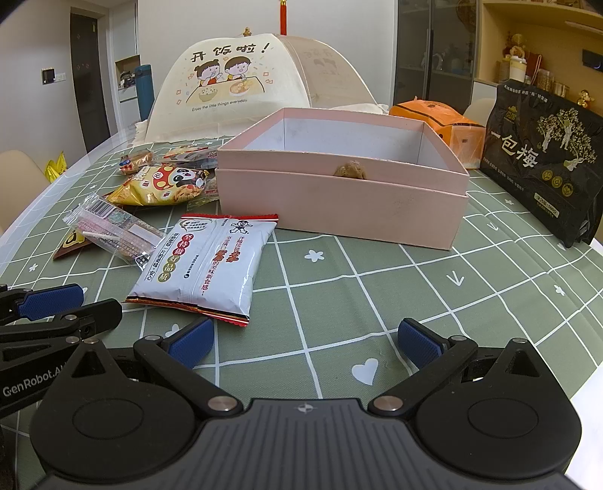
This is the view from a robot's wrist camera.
So how far is the surface at (x=427, y=270) from the surface at (x=296, y=187) (centimetres)? Round it. Reply in plain English. -> I get 12 cm.
the depth at the surface at (x=483, y=248) (centimetres)? Round it. Reply in plain English. -> Approximately 21 cm.
Looking at this photo, would you say the surface at (x=445, y=101) is nearer to the camera than the surface at (x=532, y=175)? -> no
Order the surface at (x=296, y=187) and the surface at (x=285, y=125) by distance to the camera: which is closest? Reply in plain English. -> The surface at (x=296, y=187), it seems.
Any idea how far the surface at (x=445, y=101) is from the surface at (x=483, y=248) (centimetres)? Round it. Reply in plain English. -> 155 cm
For this image, determine the depth of the surface at (x=427, y=270). Answer in centimetres. Round it. Reply in plain English. -> The surface at (x=427, y=270) sits about 19 cm away.
Work out how far the surface at (x=456, y=230) is from the camera's viewpoint. Answer in centimetres. Round it. Reply in plain English. -> Somewhere near 20 cm.
Please compute the straight-line distance between the surface at (x=285, y=125) and the surface at (x=532, y=175). Answer in centimetres. Round it. Reply in plain English. -> About 34 cm, straight-line.
